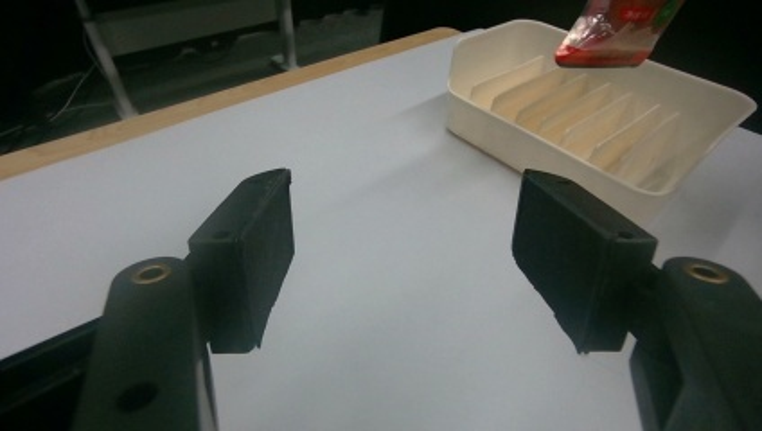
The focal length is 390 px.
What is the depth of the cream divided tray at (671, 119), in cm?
35.9
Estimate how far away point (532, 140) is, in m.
0.343
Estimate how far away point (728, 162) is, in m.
0.425
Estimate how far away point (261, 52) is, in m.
2.079
